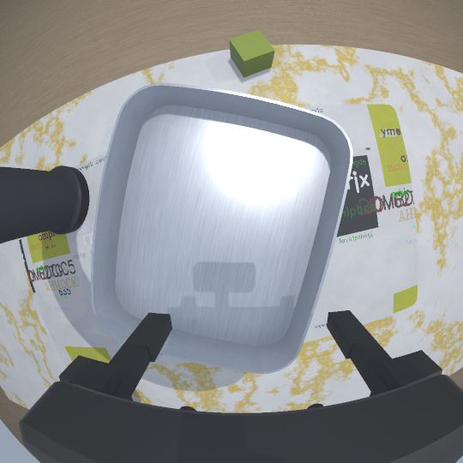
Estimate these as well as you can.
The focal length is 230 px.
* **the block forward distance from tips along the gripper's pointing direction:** 10.0 cm.
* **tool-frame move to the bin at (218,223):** Left by 3.3 cm / up by 4.6 cm / forward by 13.0 cm.
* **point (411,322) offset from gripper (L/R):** Right by 25.3 cm.
